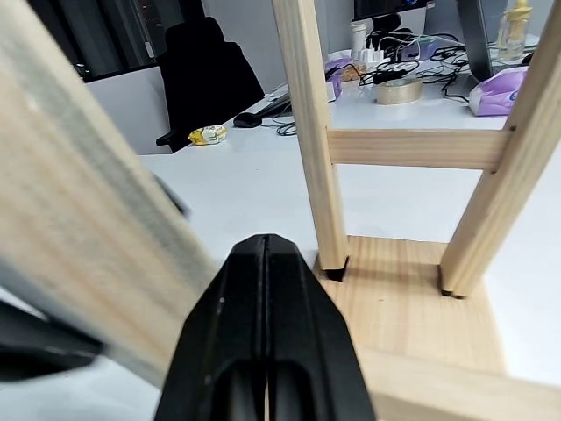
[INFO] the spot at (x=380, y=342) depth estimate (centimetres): 19.8
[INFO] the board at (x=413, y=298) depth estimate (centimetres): 22.4
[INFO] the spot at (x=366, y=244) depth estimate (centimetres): 28.6
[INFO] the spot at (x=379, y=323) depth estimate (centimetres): 21.1
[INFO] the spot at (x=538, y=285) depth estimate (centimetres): 22.3
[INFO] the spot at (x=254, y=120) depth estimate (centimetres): 80.9
